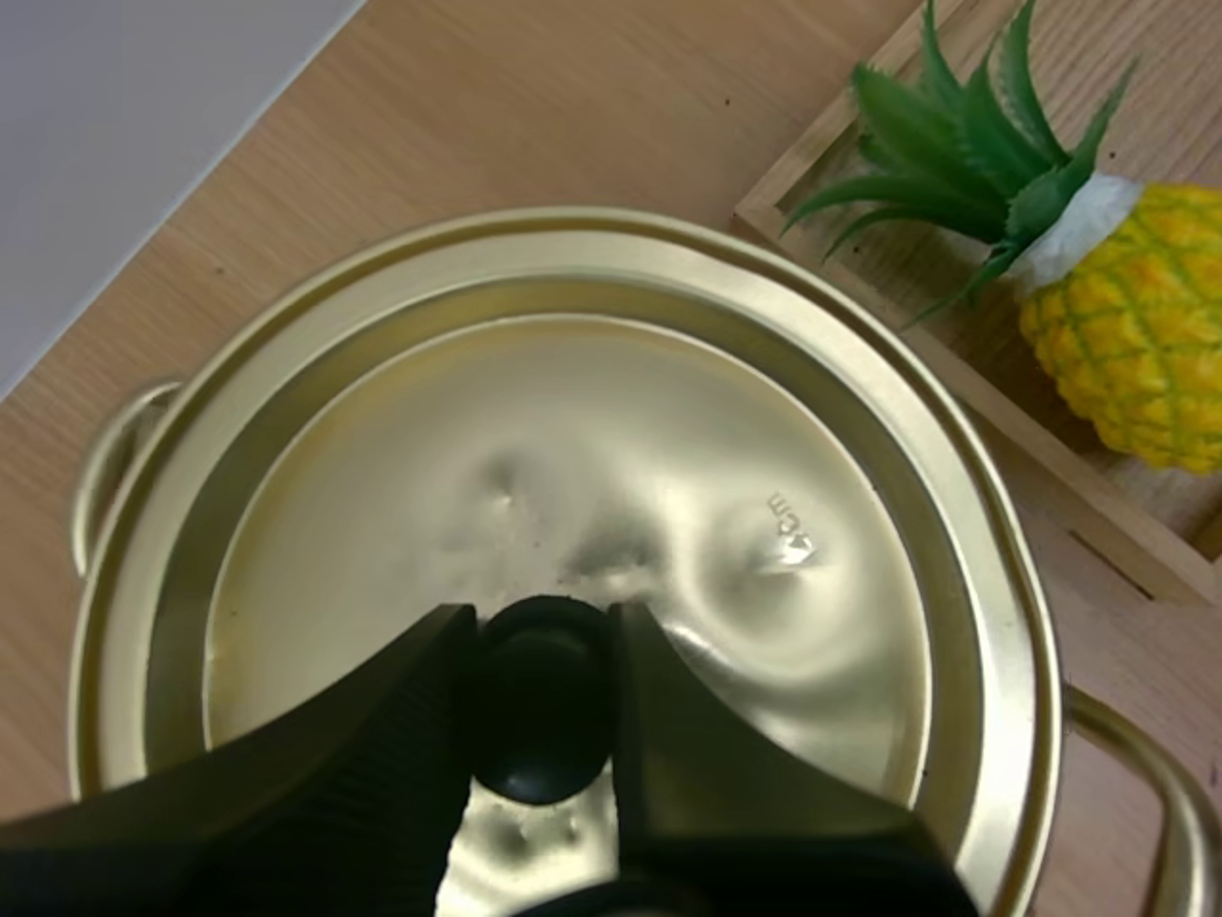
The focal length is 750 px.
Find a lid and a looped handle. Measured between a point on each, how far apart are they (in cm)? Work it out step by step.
Lid: pixel (592, 405), depth ≈ 14.5 cm
Looped handle: pixel (121, 438), depth ≈ 14.0 cm
Difference across the image ≈ 9.0 cm
Depth difference = 14.5 - 14.0 = 0.5 cm
Distance = √(difference across the image² + depth difference²) = √(9.0² + 0.5²) = 9.0 cm
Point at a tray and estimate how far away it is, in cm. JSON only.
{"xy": [1148, 520], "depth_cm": 18.8}
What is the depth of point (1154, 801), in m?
0.203
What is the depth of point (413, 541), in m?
0.144
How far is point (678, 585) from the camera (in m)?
0.142
